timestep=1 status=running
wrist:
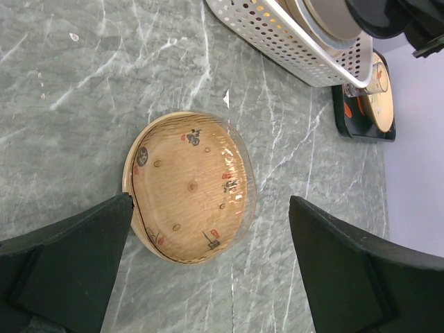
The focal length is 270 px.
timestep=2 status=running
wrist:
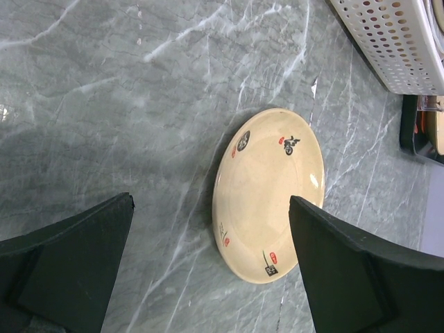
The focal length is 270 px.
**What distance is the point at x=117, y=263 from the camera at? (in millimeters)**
Looks like 130 mm.

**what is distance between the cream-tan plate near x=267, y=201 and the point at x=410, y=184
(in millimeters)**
It's about 482 mm.

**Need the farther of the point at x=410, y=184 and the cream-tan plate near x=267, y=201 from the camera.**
The point at x=410, y=184.

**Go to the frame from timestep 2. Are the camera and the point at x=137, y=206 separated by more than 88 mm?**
yes

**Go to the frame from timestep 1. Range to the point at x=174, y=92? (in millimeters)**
Close to 291 mm.

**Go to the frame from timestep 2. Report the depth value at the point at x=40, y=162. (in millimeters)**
I'd say 135 mm.

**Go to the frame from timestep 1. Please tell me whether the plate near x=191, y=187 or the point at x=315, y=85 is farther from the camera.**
My answer is the point at x=315, y=85.

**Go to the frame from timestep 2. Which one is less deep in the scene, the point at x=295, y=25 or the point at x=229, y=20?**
The point at x=229, y=20 is closest.

